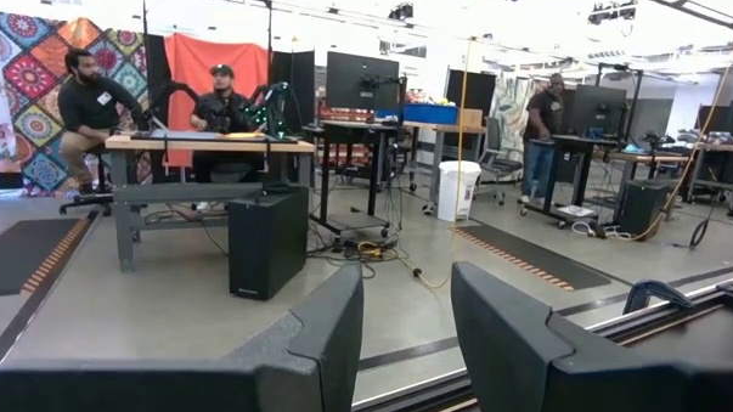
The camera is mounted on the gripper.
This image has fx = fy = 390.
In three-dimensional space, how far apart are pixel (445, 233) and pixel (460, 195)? about 0.43 m
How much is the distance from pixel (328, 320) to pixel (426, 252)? about 2.86 m
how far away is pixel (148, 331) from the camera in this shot about 1.71 m
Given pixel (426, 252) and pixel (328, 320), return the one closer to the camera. pixel (328, 320)
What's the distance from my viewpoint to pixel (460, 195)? about 3.52 m
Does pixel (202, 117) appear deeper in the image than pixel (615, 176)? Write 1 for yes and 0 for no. 0
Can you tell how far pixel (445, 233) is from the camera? about 3.31 m
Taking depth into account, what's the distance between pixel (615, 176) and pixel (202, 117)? about 4.56 m
